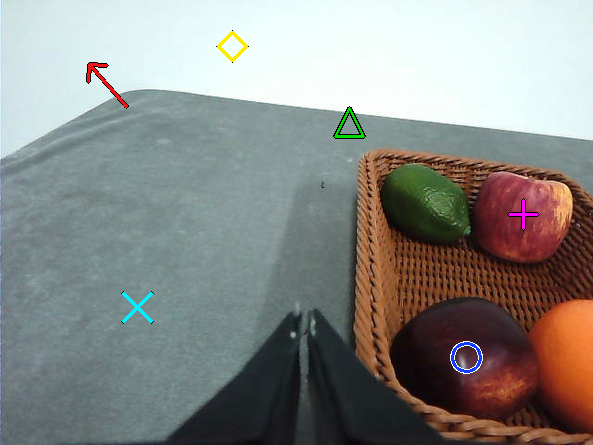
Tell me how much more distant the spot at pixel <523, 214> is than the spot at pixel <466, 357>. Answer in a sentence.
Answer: The gap is 125 mm.
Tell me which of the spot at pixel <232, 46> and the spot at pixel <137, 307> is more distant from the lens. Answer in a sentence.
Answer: The spot at pixel <232, 46> is further away.
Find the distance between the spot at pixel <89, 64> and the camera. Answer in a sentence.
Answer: I'd estimate 715 mm.
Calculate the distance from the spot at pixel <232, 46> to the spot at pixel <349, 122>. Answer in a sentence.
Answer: It's about 224 mm.
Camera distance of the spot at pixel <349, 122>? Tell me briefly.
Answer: Estimated at 680 mm.
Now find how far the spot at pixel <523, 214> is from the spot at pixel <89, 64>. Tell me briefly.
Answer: Looks like 713 mm.
